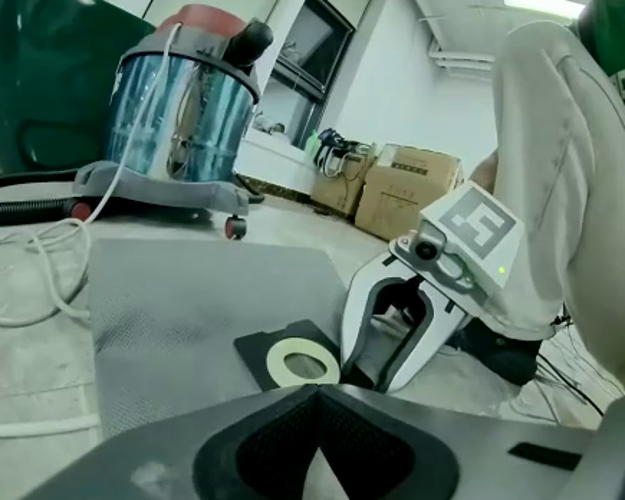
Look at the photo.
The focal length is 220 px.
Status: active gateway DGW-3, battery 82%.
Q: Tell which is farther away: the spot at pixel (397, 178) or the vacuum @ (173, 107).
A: The spot at pixel (397, 178)
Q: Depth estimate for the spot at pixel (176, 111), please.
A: Roughly 317 millimeters
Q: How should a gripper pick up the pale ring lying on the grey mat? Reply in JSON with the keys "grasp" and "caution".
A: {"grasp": "close the fingers gently across the ring's outer edges, or pinch one side of its rim", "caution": "keep the fingertips from pressing hard into the mat"}
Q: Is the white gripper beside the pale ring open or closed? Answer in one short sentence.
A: Its fingers are open, with a gap between them.
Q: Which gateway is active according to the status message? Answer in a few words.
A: Gateway DGW-3
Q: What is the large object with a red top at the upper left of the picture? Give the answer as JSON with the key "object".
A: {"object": "vacuum cleaner"}
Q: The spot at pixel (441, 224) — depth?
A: Roughly 170 millimeters
